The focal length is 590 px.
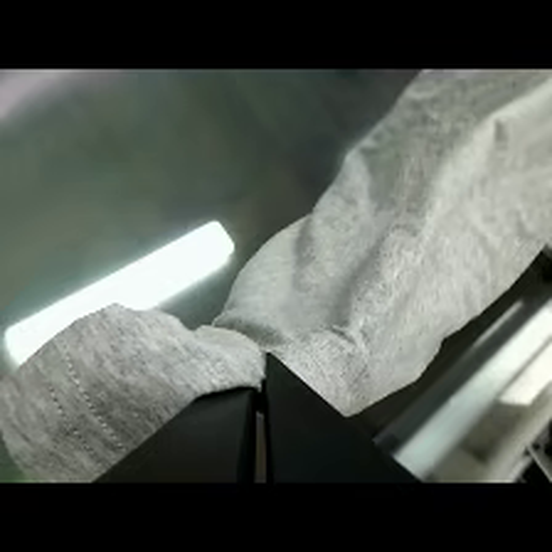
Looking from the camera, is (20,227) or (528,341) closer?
(20,227)

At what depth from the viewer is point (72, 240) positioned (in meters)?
0.580

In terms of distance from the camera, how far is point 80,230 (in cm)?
58.6

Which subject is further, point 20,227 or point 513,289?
point 513,289

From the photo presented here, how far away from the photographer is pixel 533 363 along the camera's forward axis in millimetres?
765

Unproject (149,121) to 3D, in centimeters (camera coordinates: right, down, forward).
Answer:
(-11.9, -18.1, 65.6)

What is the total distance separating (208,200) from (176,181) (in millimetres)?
41

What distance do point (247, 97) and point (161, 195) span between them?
0.604 ft

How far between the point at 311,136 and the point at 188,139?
0.163 m

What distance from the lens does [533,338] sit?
0.778m

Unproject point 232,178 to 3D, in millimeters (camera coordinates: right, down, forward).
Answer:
(-27, -121, 673)

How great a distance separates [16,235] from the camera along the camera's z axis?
0.560 m

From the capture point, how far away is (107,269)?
586mm

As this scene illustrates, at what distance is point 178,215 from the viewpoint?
0.633 metres

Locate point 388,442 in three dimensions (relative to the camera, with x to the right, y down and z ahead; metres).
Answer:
(0.145, 0.174, 0.655)

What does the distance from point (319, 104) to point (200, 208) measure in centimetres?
23.4

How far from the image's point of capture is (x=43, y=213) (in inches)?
22.69

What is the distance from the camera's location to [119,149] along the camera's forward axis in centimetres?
63.1

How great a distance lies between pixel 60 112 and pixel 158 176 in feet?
0.393

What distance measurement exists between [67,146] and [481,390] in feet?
1.809
